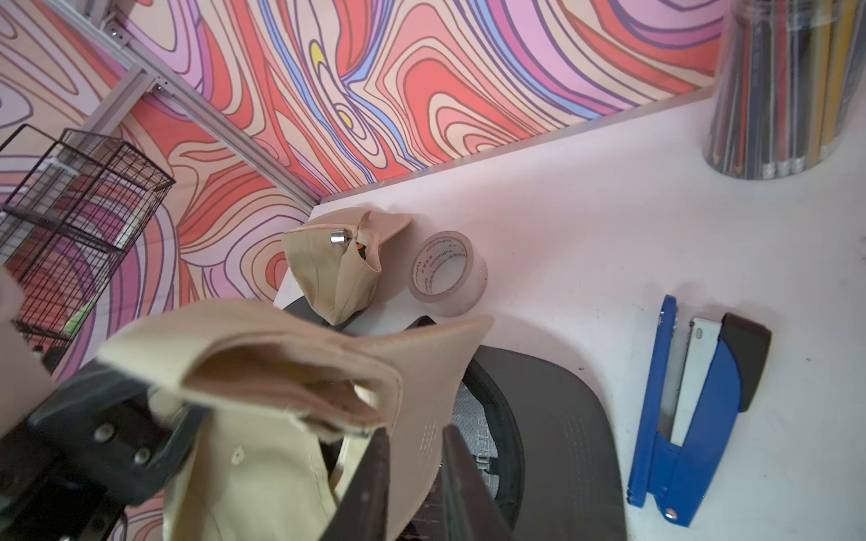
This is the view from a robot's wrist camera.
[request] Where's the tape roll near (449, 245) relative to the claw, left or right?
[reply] Right.
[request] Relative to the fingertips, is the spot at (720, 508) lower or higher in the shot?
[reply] Lower.
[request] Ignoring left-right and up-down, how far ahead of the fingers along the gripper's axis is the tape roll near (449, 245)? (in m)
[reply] About 0.327 m.
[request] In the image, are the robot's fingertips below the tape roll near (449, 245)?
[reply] Yes.
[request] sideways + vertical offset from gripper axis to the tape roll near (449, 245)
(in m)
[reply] 0.039 m to the right, 0.070 m down.
